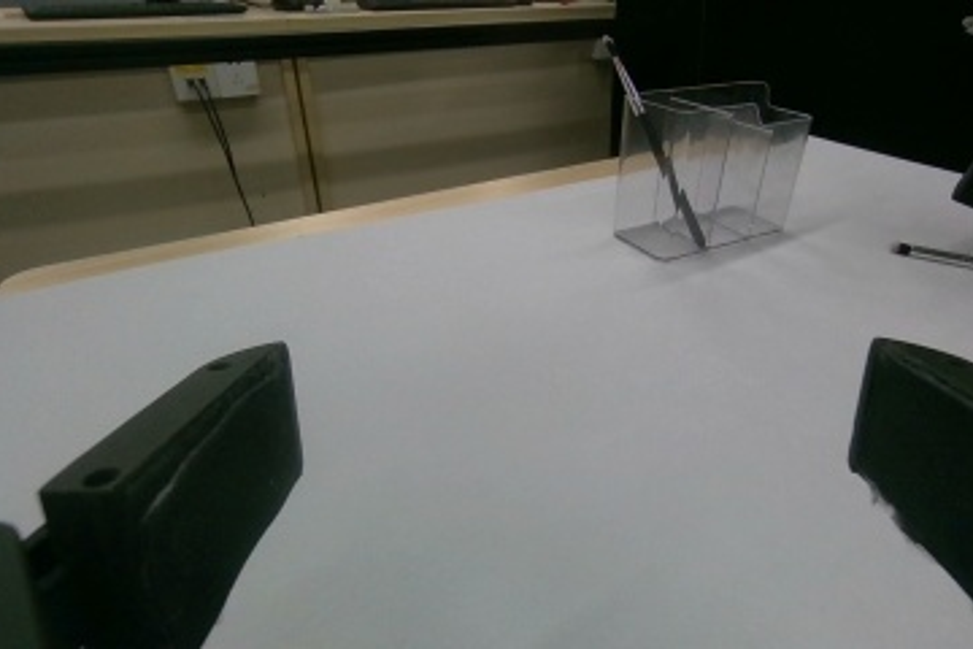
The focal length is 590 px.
Taking the power outlet as the fixed target, in which direction, right or left, must the holder near (733, 139) travel within the frame?
A: left
B: right
A

Benchmarked against the power outlet, is the holder near (733, 139) farther or closer from the viewer's standpoint?
A: closer
B: farther
A

Is the holder near (733, 139) less broad than 0.3m?
A: Yes
B: No
A

